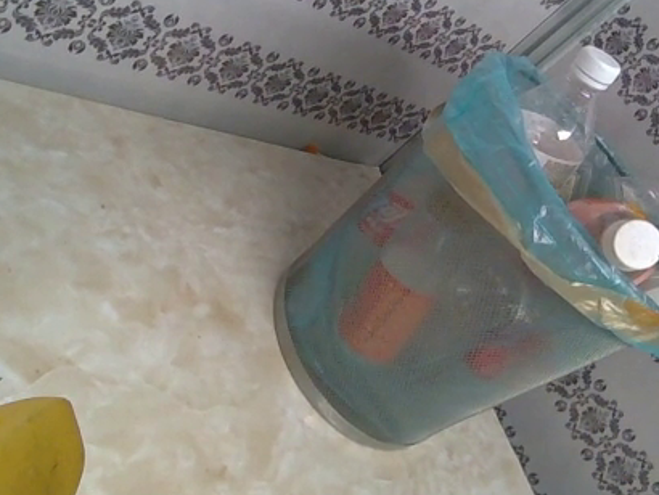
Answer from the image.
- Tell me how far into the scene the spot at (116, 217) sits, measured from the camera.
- 527 millimetres, roughly.
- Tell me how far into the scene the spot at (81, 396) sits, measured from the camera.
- 428 millimetres, roughly.
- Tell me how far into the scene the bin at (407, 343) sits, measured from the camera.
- 500 millimetres, roughly.
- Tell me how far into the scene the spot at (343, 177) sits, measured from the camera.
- 800 millimetres, roughly.
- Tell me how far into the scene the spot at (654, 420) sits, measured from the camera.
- 679 millimetres, roughly.
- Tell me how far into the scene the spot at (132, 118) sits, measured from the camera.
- 601 millimetres, roughly.
